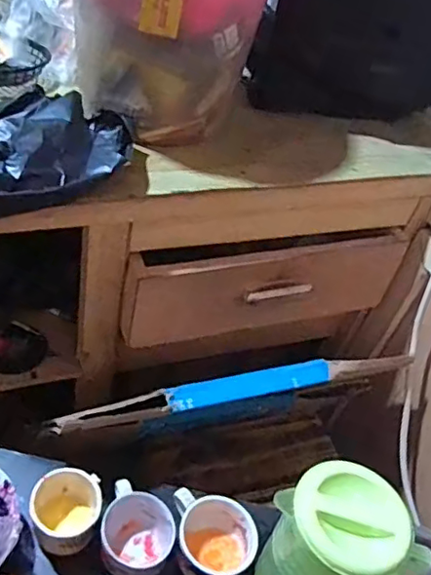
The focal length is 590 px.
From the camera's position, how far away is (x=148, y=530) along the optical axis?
2.299 ft

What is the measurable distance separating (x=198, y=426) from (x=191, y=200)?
0.412m

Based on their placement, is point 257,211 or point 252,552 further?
point 257,211

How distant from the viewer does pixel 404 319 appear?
0.967 meters

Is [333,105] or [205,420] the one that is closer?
[333,105]

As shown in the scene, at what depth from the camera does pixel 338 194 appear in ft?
2.604

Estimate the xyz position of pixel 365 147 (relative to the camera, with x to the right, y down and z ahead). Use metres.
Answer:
(0.205, -0.195, 0.836)

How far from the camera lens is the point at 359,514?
1.849ft

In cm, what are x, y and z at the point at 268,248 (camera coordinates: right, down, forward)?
(7.1, -5.5, 81.3)

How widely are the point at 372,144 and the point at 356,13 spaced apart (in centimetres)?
17.4

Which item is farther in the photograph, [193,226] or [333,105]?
[333,105]

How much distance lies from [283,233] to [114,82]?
0.961 feet

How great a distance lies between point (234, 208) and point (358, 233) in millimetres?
214

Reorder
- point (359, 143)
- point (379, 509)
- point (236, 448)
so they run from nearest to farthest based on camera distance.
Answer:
1. point (379, 509)
2. point (359, 143)
3. point (236, 448)

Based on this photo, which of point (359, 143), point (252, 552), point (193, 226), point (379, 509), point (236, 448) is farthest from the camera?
point (236, 448)

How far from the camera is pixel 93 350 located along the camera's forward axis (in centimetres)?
86.2

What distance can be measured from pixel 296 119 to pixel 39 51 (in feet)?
1.273

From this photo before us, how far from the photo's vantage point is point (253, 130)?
820 mm

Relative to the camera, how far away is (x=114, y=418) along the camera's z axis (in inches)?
28.17

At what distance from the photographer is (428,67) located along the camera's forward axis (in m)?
0.819

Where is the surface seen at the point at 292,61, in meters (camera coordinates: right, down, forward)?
(0.103, -0.310, 0.814)

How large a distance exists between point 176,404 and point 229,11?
465 mm

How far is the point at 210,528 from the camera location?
2.339 ft
